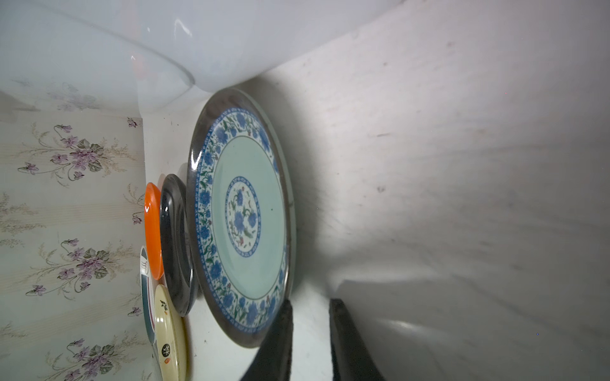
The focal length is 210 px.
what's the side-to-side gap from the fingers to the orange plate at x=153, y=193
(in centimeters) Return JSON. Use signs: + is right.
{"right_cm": -26.2}
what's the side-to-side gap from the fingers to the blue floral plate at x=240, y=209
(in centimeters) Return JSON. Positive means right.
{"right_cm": -4.7}
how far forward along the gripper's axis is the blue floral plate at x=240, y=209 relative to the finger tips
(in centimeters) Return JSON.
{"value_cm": 6.4}
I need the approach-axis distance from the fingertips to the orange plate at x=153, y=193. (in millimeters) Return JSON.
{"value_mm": 256}
